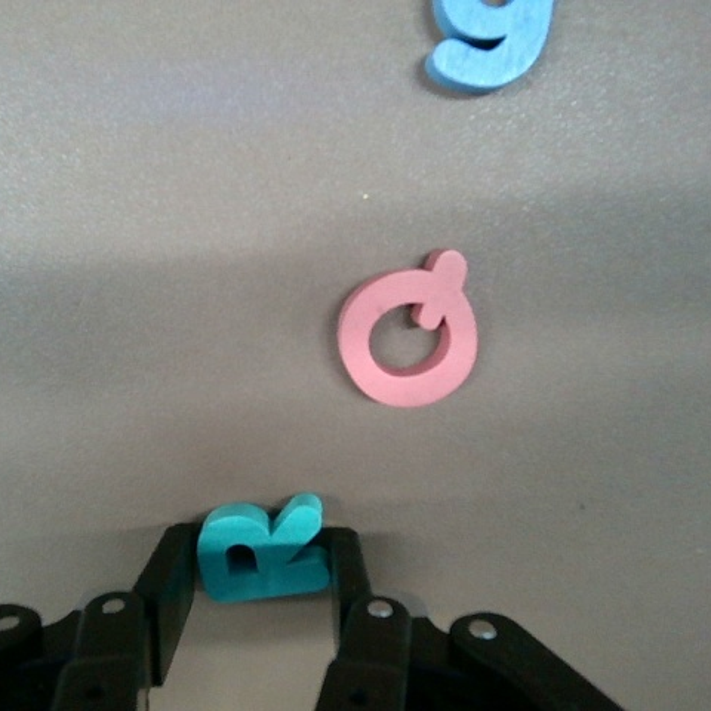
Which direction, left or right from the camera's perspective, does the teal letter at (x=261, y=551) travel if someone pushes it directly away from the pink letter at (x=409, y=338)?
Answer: left
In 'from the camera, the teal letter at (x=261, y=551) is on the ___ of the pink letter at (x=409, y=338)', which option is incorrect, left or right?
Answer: right
